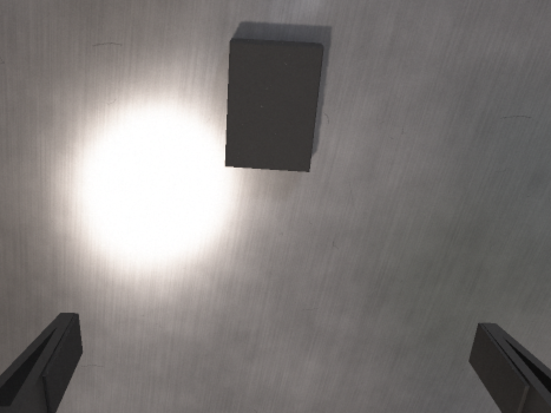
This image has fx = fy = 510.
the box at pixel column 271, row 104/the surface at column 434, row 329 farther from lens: the surface at column 434, row 329
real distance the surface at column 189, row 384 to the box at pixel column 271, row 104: 24 centimeters
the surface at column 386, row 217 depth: 35 centimeters
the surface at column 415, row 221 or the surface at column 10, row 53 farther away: the surface at column 415, row 221
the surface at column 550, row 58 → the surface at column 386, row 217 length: 13 centimeters
